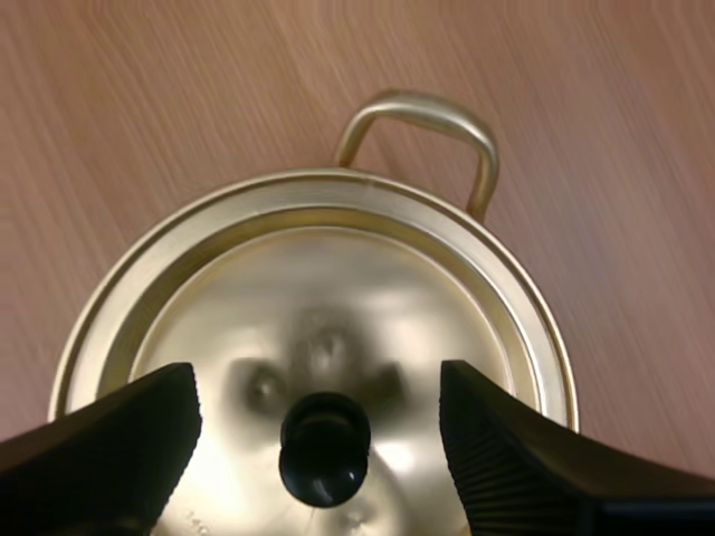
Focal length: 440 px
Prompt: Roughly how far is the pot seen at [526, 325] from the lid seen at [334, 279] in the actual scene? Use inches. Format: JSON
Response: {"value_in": 3}

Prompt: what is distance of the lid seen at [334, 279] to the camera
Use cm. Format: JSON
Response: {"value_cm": 15}

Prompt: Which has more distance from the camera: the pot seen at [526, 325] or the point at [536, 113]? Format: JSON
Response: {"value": "point at [536, 113]"}

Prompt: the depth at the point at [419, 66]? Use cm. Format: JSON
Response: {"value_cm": 23}

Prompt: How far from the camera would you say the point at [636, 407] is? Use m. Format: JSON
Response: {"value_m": 0.22}

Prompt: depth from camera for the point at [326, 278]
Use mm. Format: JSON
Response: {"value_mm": 147}

